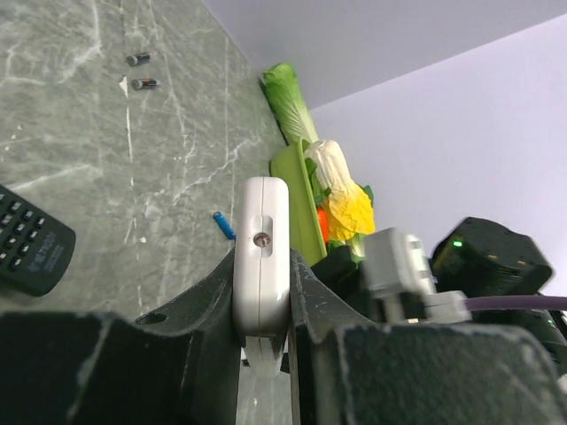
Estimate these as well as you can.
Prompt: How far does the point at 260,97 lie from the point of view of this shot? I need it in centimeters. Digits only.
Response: 77.3

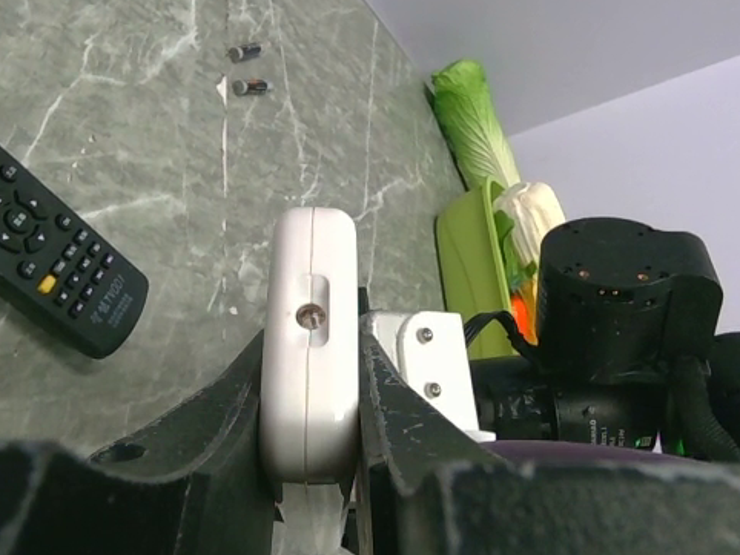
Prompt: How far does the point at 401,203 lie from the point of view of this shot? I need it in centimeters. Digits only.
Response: 66.4

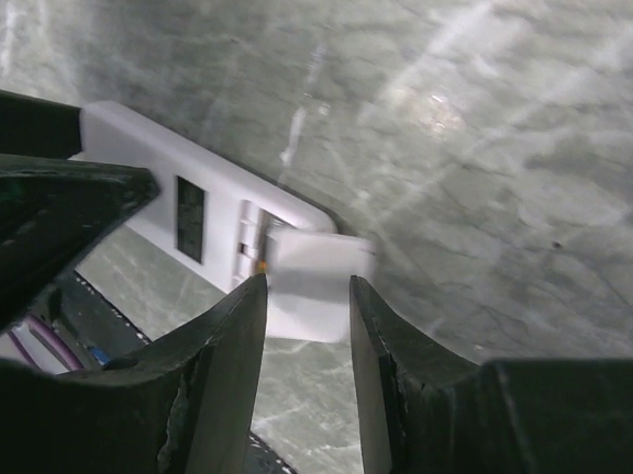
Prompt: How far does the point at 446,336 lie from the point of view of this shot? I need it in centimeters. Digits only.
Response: 15.2

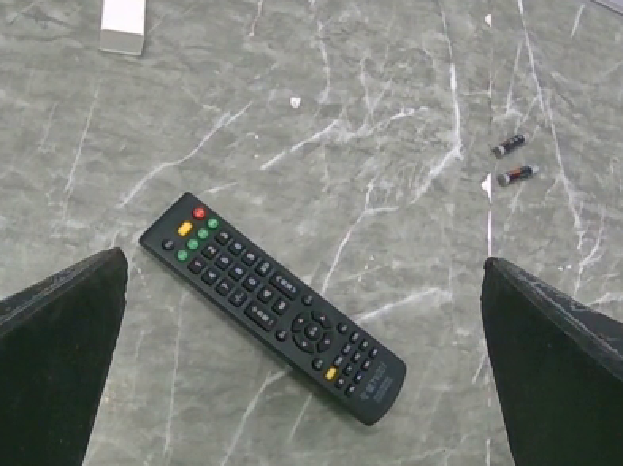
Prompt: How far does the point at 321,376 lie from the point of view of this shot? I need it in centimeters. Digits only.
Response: 38.2

